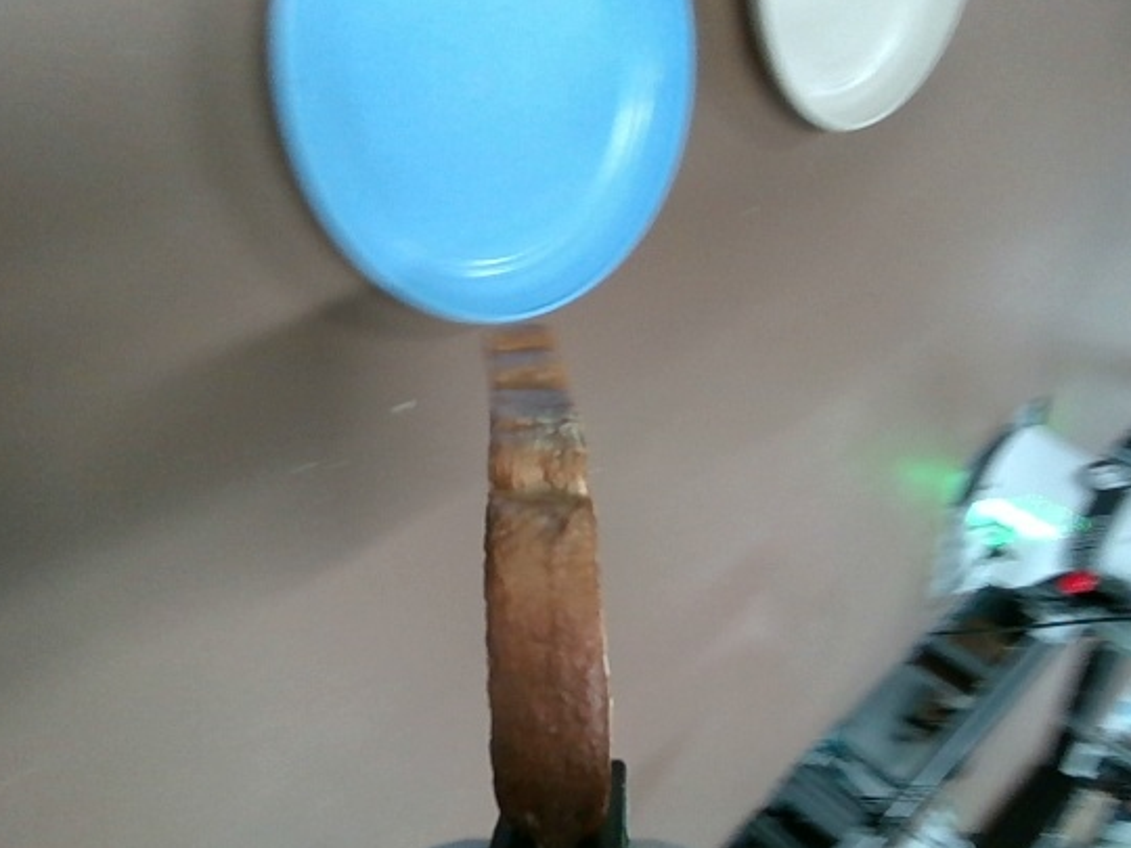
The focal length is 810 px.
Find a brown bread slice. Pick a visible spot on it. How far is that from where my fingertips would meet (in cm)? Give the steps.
Where the fingertips would meet: at (567, 805), depth ≈ 16.4 cm
Brown bread slice: at (545, 618), depth ≈ 12.3 cm
Forward = object depth − fingertip depth = 12.3 − 16.4 = -4.1 cm
Right of the fingertips ≈ -0.1 cm
Down from the fingertips ≈ -4.4 cm
Total distance = √(forward² + right² + down²) = √((-4.1)² + (-0.1)² + (-4.4)²) = 6.0 cm
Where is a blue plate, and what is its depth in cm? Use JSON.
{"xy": [482, 132], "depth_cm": 35.1}
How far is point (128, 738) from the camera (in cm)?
37.7
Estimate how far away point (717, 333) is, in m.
0.520
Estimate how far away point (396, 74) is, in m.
0.318
